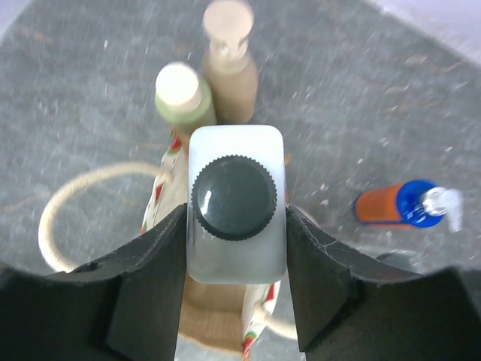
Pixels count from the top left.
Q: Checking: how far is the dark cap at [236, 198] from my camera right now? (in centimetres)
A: The range from the camera to the dark cap at [236, 198] is 12.5 centimetres.
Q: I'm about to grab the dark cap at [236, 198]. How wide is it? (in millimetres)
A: The physical width of the dark cap at [236, 198] comes out to 36 millimetres.
